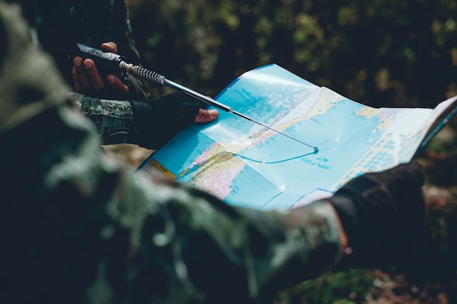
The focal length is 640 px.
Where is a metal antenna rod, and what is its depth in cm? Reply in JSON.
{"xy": [195, 94], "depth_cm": 103.0}
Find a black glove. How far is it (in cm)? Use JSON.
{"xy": [382, 217], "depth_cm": 79.9}
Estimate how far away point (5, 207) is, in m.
0.654
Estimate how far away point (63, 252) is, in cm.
66.5
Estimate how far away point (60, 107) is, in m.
0.666
